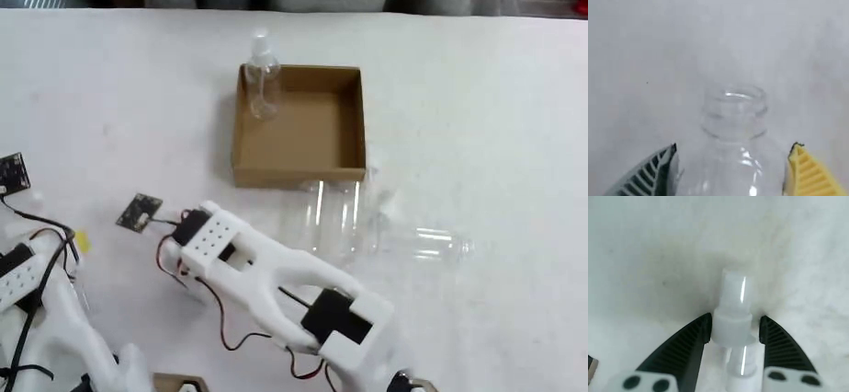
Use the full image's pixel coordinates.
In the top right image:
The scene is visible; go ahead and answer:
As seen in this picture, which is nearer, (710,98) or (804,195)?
(804,195)

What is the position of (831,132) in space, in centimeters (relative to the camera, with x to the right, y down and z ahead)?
(5.4, 1.6, 15.3)

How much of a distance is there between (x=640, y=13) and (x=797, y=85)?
0.291 ft

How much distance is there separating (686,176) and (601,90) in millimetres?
65

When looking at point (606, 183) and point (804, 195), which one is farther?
point (606, 183)

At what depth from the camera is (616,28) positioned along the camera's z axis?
6.56 inches

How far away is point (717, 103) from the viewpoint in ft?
0.515

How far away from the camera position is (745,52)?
159 mm

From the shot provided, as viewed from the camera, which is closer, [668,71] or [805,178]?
[805,178]

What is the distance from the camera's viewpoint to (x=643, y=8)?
0.165 m

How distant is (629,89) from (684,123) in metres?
0.034

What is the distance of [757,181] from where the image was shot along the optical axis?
0.478 feet

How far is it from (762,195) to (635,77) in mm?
86

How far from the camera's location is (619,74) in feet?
0.540

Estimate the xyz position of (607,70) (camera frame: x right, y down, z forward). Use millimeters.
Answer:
(-58, -15, 166)

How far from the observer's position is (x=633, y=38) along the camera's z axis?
0.165m

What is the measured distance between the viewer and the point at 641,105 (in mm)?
162
